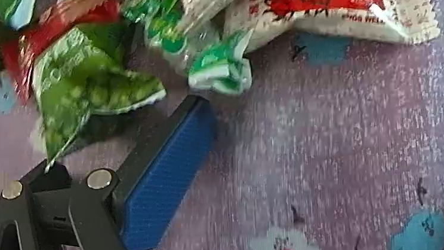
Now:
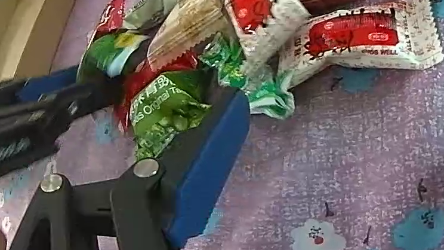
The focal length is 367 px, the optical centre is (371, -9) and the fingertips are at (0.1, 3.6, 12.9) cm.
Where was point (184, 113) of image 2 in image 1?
[103, 82]
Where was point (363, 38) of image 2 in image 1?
[344, 0]
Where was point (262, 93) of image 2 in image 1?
[210, 59]
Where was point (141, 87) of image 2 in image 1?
[48, 42]
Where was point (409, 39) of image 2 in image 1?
[394, 6]
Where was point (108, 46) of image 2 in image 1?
out of view
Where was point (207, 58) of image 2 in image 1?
[130, 10]
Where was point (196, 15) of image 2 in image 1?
out of view
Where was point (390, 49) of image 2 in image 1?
[376, 16]
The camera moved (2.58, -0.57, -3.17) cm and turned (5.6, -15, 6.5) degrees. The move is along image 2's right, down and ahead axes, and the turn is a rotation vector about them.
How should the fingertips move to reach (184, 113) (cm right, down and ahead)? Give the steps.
In image 1: (103, 82)
Lens distortion: too large to triangulate
Depth by eye ≈ 13.8 cm
Right of the camera ≈ -8.1 cm
Down from the camera ≈ 5.3 cm
Offset = (right, down, depth) - fingertips = (-8.1, 5.3, 13.8) - (0.1, 3.6, 12.9) = (-8.2, 1.7, 0.9) cm
Is that point where the fingertips would close? no
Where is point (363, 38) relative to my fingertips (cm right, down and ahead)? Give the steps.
In image 1: (344, 0)
Lens distortion: small
Corrected for the turn = (344, 0) rotated by (-5.6, 15, -6.5) degrees = (444, 34)
Parallax in x = 444 - 363 = 81 px
Pixels from centre = 444 - 371 = 73 px
Depth = (focal length × move right - pixels from centre × move ahead) / parallax = (367 × 2.58 - 73 × (-3.17)) / 81 = (946.86 - (-231.41)) / 81 = 1178.27 / 81 = 14.5 cm
Right of the camera = (x - centre x) × depth / focal length = (363 - 371) × 14.5 / 367 = -0.3 cm
Down from the camera = (y - centre y) × depth / focal length = (38 - (-9)) × 14.5 / 367 = 1.9 cm
Offset = (right, down, depth) - fingertips = (-0.3, 1.9, 14.5) - (0.1, 3.6, 12.9) = (-0.4, -1.7, 1.6) cm
Is that point where the fingertips would close? no
